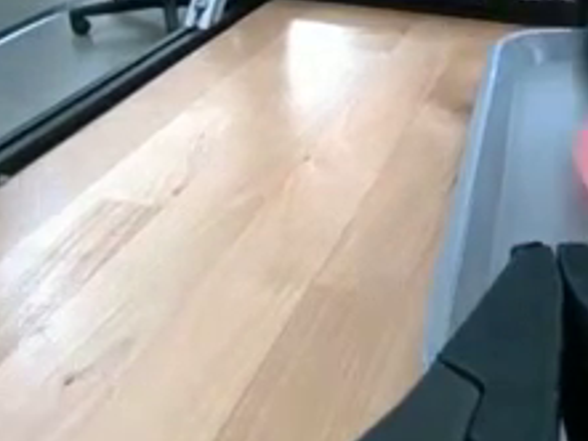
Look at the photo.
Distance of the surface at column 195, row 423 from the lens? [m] 0.328 meters or so.
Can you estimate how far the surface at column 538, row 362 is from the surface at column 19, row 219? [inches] 16.3 inches or so.
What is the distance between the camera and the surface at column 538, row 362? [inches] It's roughly 2.8 inches from the lens.
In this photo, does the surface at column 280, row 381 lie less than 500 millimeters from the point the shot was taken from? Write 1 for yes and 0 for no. 1
